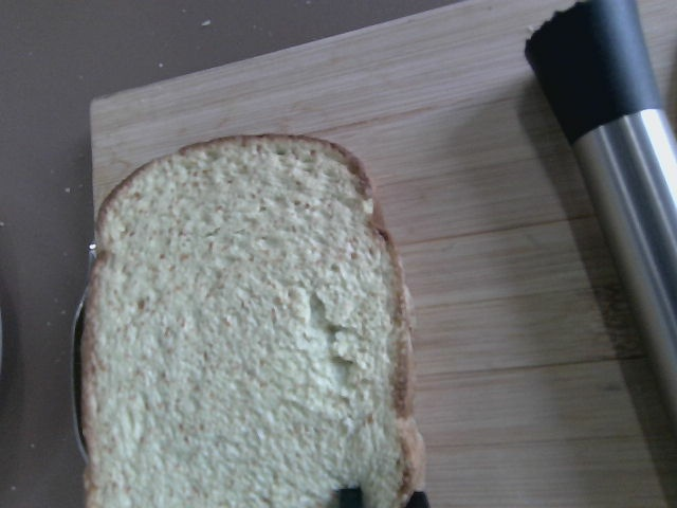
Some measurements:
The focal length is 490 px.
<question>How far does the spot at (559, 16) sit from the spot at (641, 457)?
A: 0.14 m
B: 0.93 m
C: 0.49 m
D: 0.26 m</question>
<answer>A: 0.14 m</answer>
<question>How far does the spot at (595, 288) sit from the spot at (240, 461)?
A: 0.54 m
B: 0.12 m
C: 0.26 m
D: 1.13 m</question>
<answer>B: 0.12 m</answer>
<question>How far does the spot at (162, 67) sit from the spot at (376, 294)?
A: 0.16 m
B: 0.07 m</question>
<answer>A: 0.16 m</answer>
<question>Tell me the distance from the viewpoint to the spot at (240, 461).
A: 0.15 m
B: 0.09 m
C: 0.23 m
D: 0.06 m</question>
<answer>A: 0.15 m</answer>
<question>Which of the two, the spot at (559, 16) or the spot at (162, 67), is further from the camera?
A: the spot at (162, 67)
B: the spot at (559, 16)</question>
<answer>A: the spot at (162, 67)</answer>
